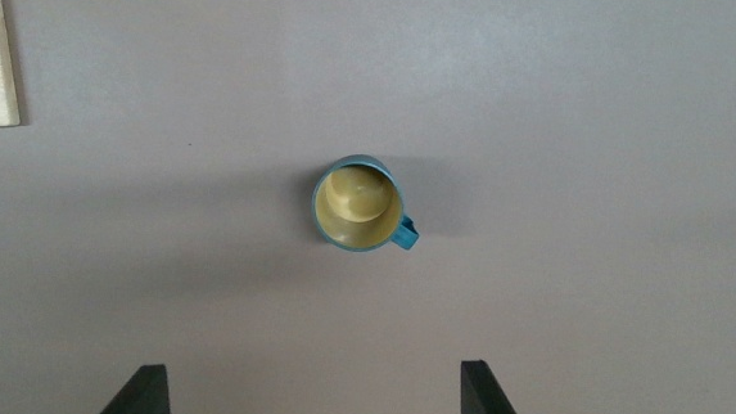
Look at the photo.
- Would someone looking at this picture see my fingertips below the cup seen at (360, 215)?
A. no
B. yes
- B. yes
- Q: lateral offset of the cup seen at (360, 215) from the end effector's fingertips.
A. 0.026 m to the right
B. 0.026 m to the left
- A. 0.026 m to the right
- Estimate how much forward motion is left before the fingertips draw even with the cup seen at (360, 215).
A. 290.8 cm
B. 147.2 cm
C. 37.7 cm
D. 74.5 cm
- C. 37.7 cm
